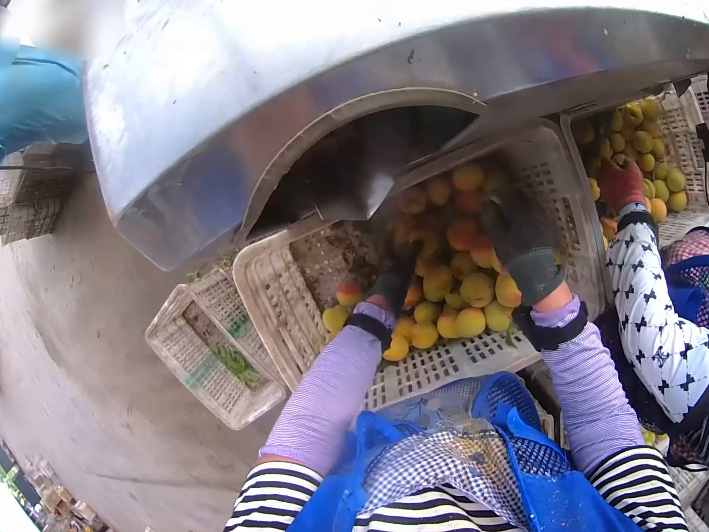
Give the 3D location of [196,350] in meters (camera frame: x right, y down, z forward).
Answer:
(-0.714, 0.370, 1.203)

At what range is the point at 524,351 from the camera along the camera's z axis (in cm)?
43.0

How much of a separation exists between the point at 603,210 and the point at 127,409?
3.053 m

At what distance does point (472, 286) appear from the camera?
1.755 feet

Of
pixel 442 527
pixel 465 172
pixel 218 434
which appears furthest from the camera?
pixel 218 434

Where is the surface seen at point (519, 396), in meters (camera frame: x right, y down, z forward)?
(0.237, 0.193, 0.373)

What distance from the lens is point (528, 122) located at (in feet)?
1.119

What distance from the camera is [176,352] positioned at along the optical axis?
1.095 metres

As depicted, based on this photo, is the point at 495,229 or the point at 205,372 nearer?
the point at 495,229

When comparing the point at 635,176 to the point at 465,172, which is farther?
the point at 465,172

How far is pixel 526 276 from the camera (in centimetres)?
29.1

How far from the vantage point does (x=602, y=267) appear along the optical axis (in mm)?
386

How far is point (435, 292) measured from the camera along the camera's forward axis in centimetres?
60.7

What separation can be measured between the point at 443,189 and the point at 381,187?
12.27 inches

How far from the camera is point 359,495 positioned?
18.7cm

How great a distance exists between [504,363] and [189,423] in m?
1.975

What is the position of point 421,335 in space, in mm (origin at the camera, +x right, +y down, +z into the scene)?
(138, 146, 618)

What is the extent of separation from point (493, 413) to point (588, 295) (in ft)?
0.913

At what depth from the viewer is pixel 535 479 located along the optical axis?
7.05 inches

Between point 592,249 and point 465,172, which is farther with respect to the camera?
point 465,172

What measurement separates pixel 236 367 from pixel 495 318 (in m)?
1.162

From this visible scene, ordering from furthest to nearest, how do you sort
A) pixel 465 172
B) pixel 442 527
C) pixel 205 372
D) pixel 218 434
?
1. pixel 218 434
2. pixel 205 372
3. pixel 465 172
4. pixel 442 527

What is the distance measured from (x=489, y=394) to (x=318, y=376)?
223 mm
